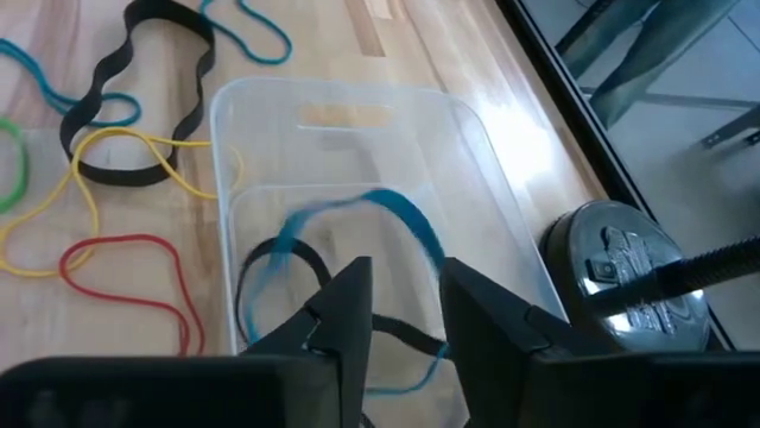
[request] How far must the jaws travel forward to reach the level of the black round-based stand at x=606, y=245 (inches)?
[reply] 6 in
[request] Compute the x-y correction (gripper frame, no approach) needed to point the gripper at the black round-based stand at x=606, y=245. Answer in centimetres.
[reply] right: 15 cm and down: 6 cm
